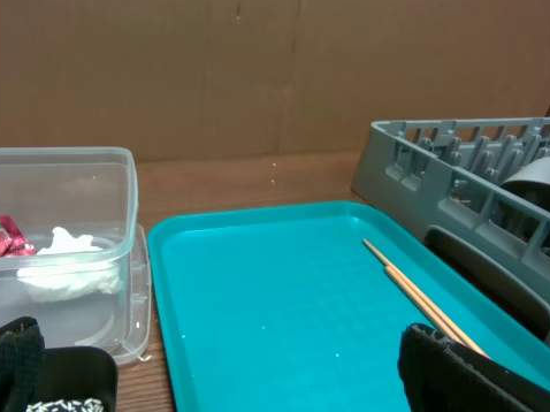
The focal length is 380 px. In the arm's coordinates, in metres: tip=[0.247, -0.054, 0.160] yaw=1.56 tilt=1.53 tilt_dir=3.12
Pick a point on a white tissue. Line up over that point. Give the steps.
White tissue: pixel (82, 279)
Going straight down, the gripper lands: below the picture
Error right in the picture: about -0.082 m
Error up in the picture: about 0.119 m
Picture right, in the arm's axes = (cos(yaw), sin(yaw)) = (cos(1.56), sin(1.56)) = (0.011, 1.000)
Picture up, in the arm's axes = (-sin(yaw), cos(yaw)) = (-1.000, 0.011)
Move = error right * picture right + error up * picture up = -0.082 * (0.011, 1.000) + 0.119 * (-1.000, 0.011) = (-0.120, -0.081) m
New position = tip + move = (0.247, -0.054) + (-0.120, -0.081) = (0.127, -0.135) m
Length of the move = sqrt((-0.120)^2 + (-0.081)^2) = 0.145 m
Already lined up (within 0.02 m)? 0.145 >= 0.02, so no
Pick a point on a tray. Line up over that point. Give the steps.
Tray: pixel (287, 314)
Going straight down, the gripper lands: below the picture
Error right in the picture: about 0.072 m
Error up in the picture: about 0.182 m
Picture right, in the arm's axes = (cos(yaw), sin(yaw)) = (cos(1.56), sin(1.56)) = (0.011, 1.000)
Picture up, in the arm's axes = (-sin(yaw), cos(yaw)) = (-1.000, 0.011)
Move = error right * picture right + error up * picture up = 0.072 * (0.011, 1.000) + 0.182 * (-1.000, 0.011) = (-0.181, 0.074) m
New position = tip + move = (0.247, -0.054) + (-0.181, 0.074) = (0.066, 0.020) m
Length of the move = sqrt((-0.181)^2 + 0.074^2) = 0.196 m
Already lined up (within 0.02 m)? 0.196 >= 0.02, so no
